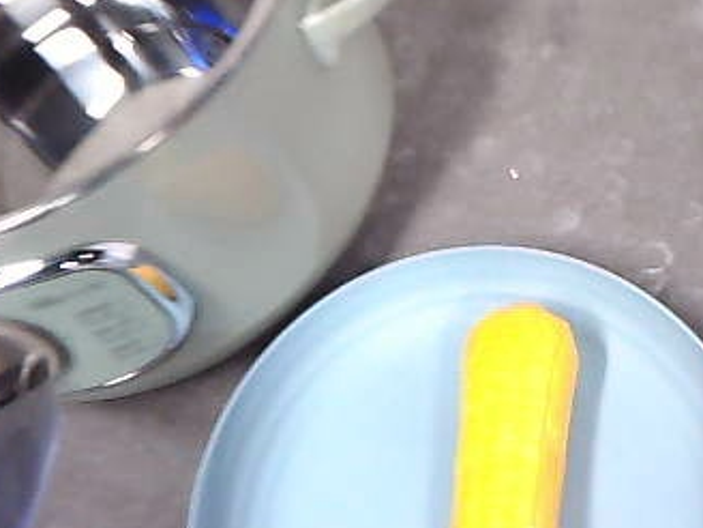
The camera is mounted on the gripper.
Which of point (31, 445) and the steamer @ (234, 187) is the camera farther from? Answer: Probably the steamer @ (234, 187).
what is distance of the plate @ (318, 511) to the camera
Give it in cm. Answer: Maybe 36.6cm.
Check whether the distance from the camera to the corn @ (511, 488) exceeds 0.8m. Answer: no
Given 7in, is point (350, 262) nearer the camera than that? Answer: no
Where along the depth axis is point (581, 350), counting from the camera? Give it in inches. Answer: 14.2in, roughly.
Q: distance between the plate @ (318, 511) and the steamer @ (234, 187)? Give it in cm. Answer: ~12.5cm
